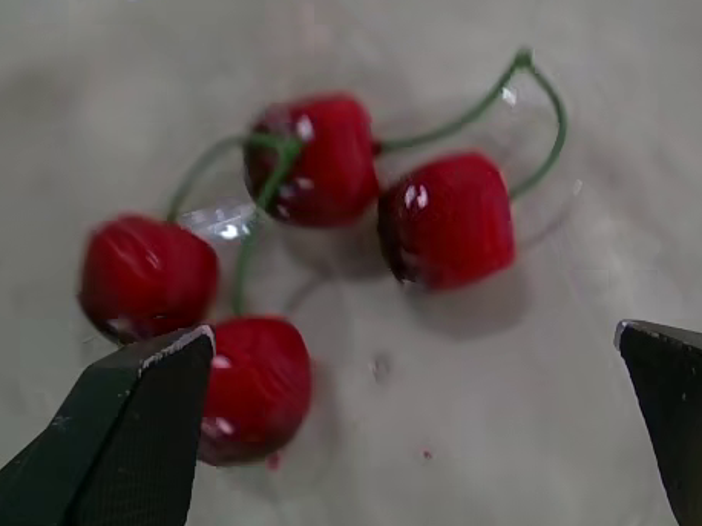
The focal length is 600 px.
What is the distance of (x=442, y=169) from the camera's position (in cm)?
12.9

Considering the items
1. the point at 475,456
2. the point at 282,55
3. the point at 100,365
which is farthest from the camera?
the point at 282,55

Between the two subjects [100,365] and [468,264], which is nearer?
[100,365]

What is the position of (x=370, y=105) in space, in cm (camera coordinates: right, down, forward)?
(0.5, -3.9, 15.1)

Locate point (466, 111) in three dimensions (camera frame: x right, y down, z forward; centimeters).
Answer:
(2.8, -3.6, 14.7)

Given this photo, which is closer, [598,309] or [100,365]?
[100,365]

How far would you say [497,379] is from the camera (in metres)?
0.130

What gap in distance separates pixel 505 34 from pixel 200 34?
7.9cm

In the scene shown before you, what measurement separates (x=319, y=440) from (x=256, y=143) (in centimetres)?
6.7

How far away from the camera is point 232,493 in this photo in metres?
0.129

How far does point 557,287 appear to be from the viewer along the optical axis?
0.135 metres

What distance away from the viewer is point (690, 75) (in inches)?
5.62

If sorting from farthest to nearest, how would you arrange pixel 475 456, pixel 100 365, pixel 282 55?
pixel 282 55
pixel 475 456
pixel 100 365

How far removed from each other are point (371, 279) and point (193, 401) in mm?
55

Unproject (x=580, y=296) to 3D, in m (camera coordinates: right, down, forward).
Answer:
(0.051, 0.008, 0.133)

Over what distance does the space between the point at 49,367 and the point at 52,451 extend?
0.088 metres

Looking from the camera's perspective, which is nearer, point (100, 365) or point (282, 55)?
point (100, 365)

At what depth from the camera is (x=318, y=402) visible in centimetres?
13.3

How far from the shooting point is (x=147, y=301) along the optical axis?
0.126 m

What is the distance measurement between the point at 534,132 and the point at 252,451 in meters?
0.096

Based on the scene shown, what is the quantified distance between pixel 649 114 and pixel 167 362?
0.397 feet

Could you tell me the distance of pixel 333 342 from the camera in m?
0.137

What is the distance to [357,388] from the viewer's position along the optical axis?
0.133 m
